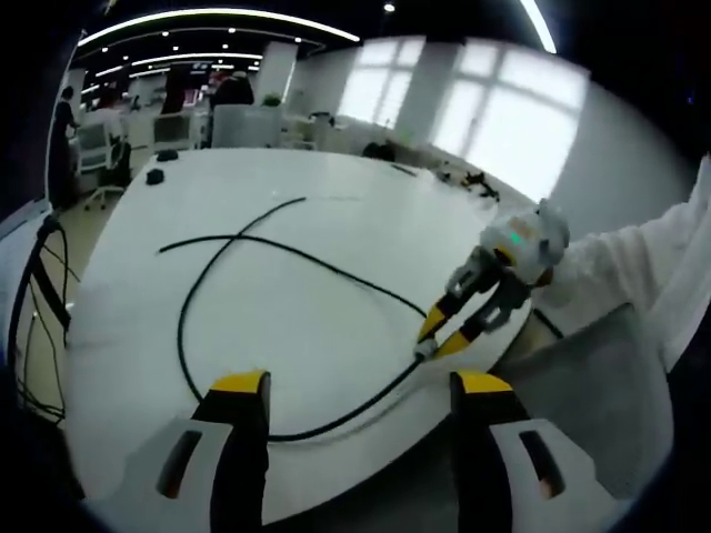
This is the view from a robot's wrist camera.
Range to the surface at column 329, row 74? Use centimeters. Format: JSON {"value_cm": 335.5}
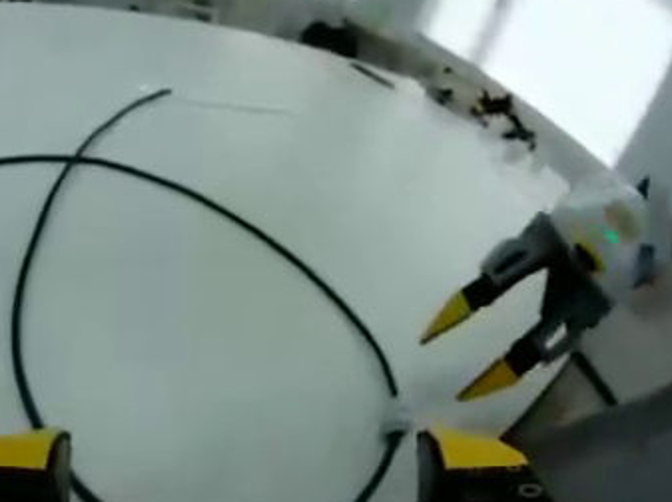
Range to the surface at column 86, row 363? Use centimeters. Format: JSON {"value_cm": 21.8}
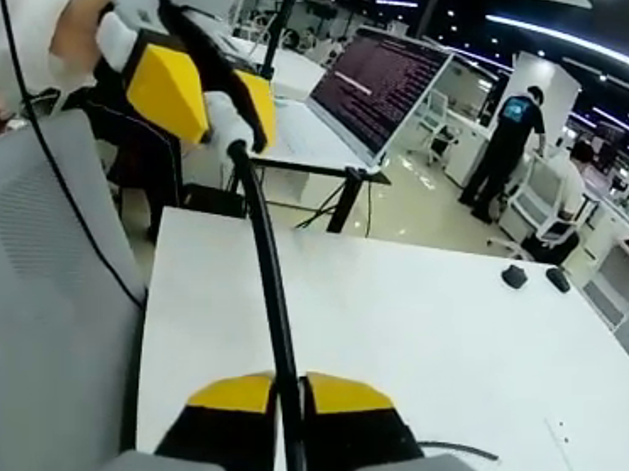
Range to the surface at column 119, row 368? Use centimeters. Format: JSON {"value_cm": 31.5}
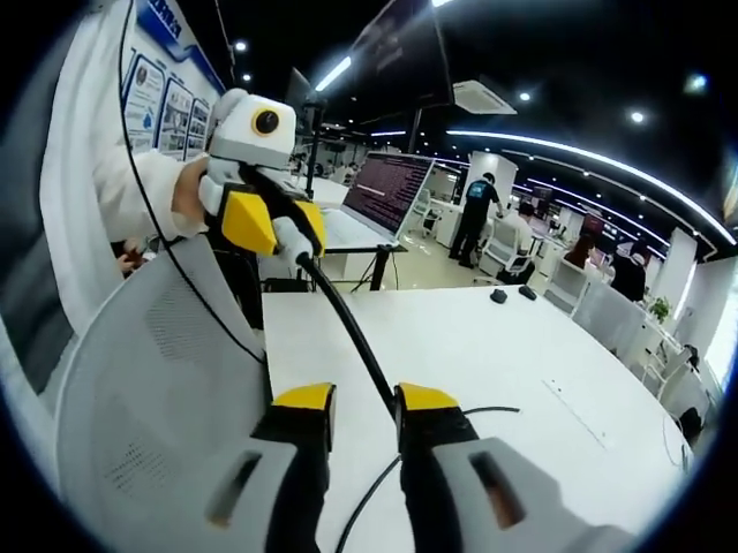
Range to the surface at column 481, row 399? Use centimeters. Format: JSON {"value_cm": 38.8}
